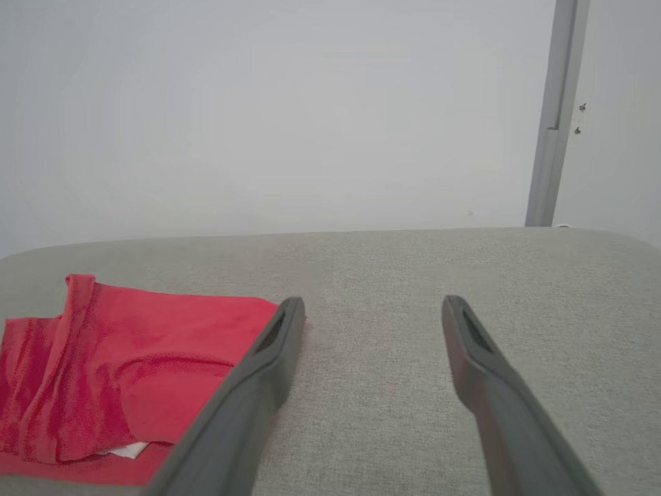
From the lens, the spot at pixel (x=512, y=247) is about 38 centimeters away.
Measured from the camera, the farther of the spot at pixel (x=278, y=59) and the garment at (x=119, y=371) is the spot at pixel (x=278, y=59).
From where the picture was taken, the spot at pixel (x=625, y=424) is about 19 centimeters away.
Looking through the camera, the spot at pixel (x=578, y=273) is about 33 centimeters away.
The spot at pixel (x=226, y=71) lies at roughly 57 centimeters from the camera.
